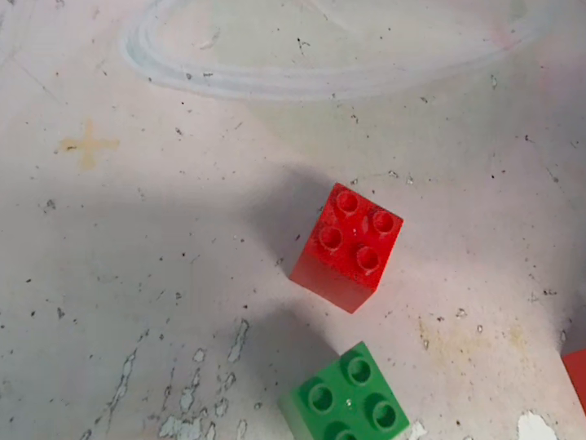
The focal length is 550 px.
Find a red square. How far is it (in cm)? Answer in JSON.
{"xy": [345, 255], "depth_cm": 21.5}
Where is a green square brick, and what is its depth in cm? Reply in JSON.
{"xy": [345, 418], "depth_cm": 19.0}
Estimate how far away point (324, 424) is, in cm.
18.8
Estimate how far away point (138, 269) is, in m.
0.23
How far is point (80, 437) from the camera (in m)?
0.20
